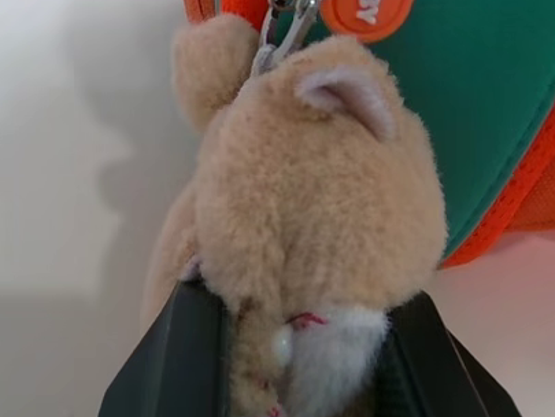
line length the point at [262, 99] to the tan plush toy @ [289, 227] ... 1.9 centimeters
the point at [503, 150] vs the point at [182, 221] closest ... the point at [182, 221]
nearer to lens (the point at [372, 37] / the point at [378, 355]) ... the point at [378, 355]
camera depth of the point at [262, 99] ... 7.8 centimeters
